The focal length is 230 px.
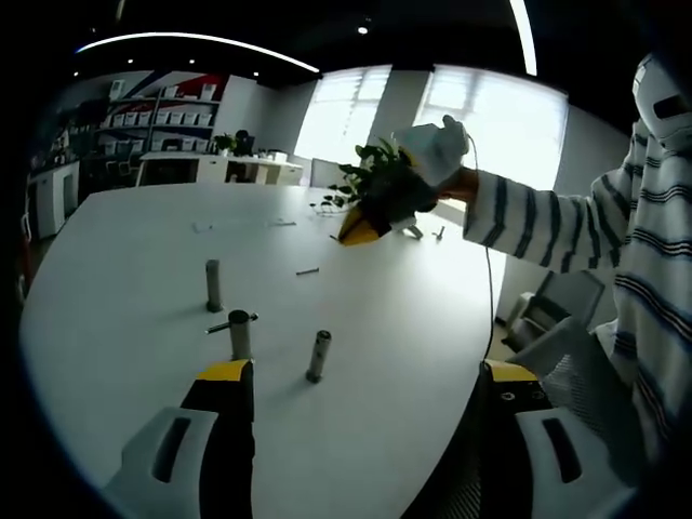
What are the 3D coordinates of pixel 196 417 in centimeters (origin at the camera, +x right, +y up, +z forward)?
(-14.1, -13.0, 12.2)

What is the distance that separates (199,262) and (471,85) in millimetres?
3082

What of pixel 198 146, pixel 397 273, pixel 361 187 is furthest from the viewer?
pixel 198 146

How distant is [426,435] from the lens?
179mm

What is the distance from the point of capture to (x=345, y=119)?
10.377ft

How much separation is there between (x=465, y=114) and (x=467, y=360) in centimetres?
276.3

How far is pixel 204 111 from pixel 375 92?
12.112 feet

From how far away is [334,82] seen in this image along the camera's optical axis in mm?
3183

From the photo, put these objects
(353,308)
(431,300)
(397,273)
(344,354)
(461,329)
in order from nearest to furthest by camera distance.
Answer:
(344,354) < (353,308) < (461,329) < (431,300) < (397,273)

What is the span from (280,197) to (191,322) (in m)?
0.790

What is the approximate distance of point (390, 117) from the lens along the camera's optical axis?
2.553m

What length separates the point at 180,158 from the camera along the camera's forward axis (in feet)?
6.333

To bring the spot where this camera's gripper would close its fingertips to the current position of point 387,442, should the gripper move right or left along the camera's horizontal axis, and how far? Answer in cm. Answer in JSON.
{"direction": "right", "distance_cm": 2.0}

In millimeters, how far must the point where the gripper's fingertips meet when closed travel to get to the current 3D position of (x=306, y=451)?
111

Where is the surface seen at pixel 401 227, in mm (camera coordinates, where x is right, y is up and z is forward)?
(49, 45, 275)

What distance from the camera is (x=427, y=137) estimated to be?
200mm

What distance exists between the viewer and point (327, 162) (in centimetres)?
170.3

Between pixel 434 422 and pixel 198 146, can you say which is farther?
pixel 198 146

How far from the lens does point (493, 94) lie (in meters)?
1.751

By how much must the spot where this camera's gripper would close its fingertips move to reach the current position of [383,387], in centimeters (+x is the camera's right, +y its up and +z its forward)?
(2.0, -7.8, 11.3)

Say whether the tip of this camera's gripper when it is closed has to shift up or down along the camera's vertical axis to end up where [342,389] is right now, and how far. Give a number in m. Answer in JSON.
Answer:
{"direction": "down", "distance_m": 0.071}

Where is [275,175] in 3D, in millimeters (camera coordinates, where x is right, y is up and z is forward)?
(-1270, 1304, 3013)

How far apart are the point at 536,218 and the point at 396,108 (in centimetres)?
301.2

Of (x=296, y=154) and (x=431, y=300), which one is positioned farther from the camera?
(x=296, y=154)

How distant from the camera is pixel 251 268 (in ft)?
1.187

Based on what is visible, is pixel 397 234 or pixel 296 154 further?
pixel 296 154

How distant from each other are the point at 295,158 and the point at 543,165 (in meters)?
4.043
